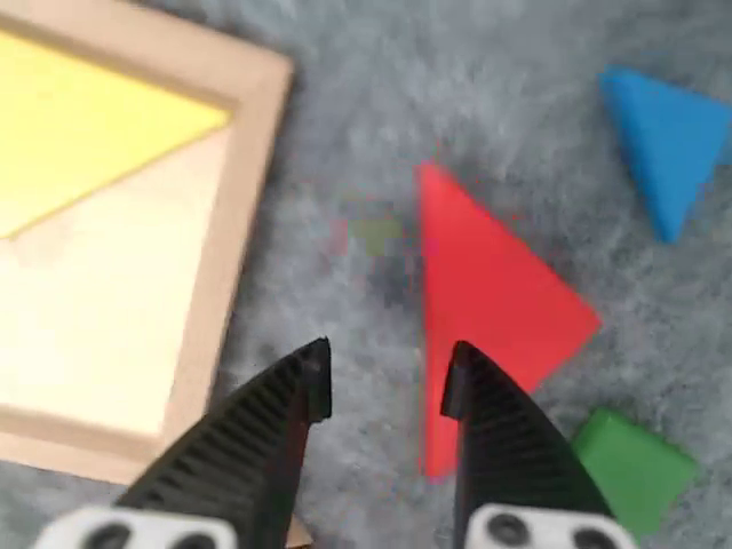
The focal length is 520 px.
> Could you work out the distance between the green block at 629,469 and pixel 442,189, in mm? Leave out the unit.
99
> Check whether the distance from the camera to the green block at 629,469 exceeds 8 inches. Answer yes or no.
No.
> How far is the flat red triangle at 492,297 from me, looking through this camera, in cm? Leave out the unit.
14.0
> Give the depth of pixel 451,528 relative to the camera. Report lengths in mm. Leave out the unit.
165
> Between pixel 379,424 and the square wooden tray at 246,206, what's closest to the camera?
square wooden tray at 246,206
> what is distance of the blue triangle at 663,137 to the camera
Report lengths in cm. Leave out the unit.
12.5
